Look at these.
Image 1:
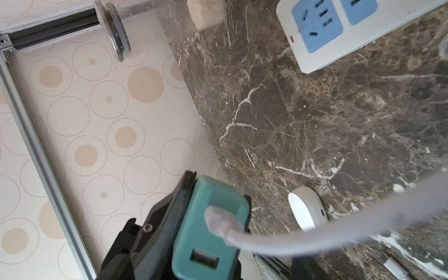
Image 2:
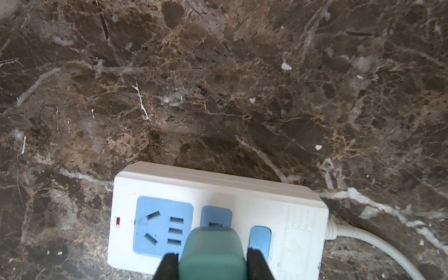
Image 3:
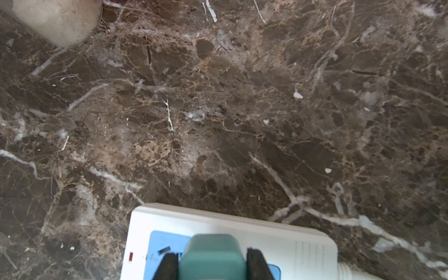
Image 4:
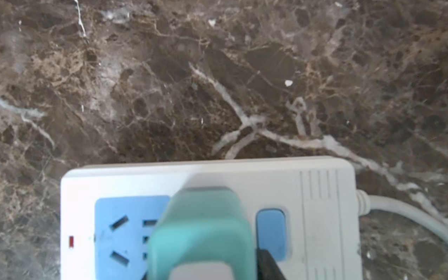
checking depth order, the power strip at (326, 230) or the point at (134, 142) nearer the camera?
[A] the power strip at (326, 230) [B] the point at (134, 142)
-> A
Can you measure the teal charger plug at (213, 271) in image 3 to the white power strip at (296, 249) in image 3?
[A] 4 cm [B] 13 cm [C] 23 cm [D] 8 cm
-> D
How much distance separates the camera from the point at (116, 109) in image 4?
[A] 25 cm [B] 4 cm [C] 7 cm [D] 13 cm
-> D
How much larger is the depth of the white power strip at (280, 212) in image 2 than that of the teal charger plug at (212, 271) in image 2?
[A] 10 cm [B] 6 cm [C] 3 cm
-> B
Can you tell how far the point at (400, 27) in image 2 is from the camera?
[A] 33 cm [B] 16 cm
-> B
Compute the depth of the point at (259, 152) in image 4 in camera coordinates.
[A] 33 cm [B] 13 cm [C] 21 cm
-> B
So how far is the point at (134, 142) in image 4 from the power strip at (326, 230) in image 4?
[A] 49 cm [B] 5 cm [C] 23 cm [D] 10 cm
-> D
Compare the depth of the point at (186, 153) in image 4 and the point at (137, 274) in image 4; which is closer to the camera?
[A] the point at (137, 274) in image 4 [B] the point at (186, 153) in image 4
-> A
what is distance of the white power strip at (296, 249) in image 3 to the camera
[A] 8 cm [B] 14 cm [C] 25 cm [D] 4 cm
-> B
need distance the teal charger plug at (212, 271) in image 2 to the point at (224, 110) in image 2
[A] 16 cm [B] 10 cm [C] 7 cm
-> B
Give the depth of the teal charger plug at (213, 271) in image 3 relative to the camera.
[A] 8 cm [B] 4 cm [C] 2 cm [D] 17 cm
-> A
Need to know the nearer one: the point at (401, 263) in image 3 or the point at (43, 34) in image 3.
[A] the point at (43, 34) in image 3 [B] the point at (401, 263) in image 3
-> B
